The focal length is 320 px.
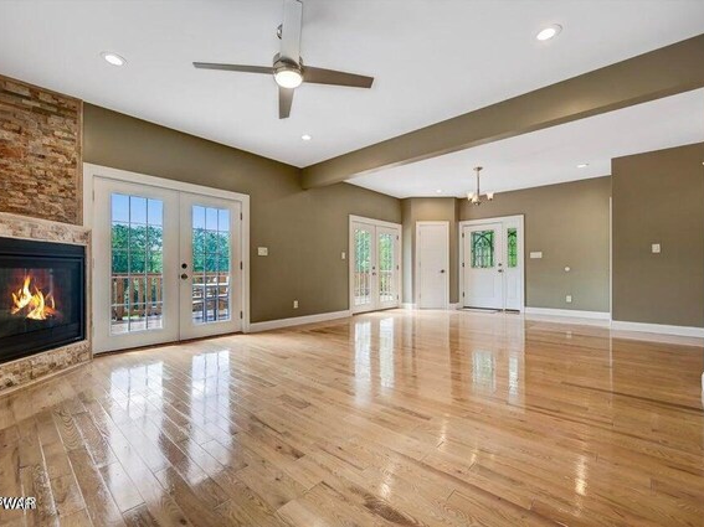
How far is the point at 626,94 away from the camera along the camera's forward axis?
9.62 feet

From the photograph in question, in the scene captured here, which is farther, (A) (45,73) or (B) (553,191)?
(B) (553,191)

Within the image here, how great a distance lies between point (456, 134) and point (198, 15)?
2.89 metres

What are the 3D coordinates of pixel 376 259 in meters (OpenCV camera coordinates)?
(0.59, -0.09, 7.87)

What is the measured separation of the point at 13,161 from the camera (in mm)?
3094

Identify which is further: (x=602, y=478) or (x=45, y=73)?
(x=45, y=73)

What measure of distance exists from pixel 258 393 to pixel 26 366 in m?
2.10

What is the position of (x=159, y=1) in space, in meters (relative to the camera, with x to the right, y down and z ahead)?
(-1.34, -1.82, 2.21)

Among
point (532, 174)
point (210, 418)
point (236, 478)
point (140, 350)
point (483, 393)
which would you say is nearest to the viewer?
point (236, 478)

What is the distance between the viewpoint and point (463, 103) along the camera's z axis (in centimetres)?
365

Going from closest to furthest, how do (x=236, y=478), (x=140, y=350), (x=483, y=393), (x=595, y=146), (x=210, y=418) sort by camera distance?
1. (x=236, y=478)
2. (x=210, y=418)
3. (x=483, y=393)
4. (x=140, y=350)
5. (x=595, y=146)

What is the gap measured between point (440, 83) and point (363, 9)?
1.24 metres

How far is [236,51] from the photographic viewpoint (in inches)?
107

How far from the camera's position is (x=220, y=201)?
483cm

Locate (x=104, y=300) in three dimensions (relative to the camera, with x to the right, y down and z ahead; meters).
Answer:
(-2.93, 0.44, 3.73)

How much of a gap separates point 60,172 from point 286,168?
316 centimetres

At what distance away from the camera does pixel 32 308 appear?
2.91 metres

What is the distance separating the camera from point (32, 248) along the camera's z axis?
2885 mm

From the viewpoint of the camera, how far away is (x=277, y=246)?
221 inches

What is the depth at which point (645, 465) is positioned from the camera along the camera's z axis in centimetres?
175

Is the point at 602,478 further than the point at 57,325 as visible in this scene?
No

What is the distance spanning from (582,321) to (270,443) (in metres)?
6.54

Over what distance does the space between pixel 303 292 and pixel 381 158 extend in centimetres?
281
